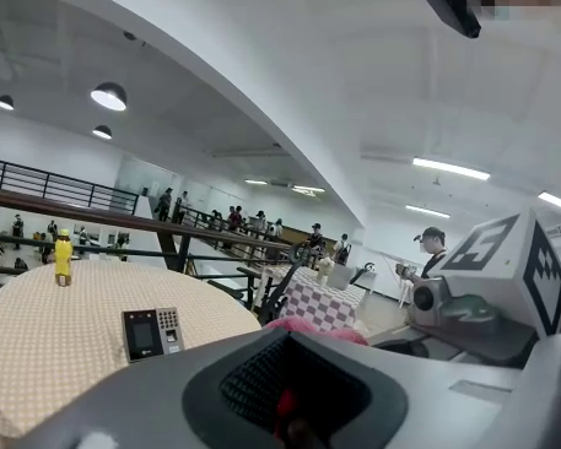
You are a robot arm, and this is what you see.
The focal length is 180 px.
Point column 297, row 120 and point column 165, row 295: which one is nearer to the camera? Point column 165, row 295.
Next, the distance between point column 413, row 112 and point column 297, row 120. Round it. Approx. 2.0 meters.
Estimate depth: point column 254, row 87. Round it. Approx. 1.6 meters.
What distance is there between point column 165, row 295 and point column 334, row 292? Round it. Approx. 1.6 meters.
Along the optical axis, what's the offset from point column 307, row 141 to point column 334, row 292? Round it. Approx. -0.8 meters.
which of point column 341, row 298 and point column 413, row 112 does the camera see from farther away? Point column 413, row 112.
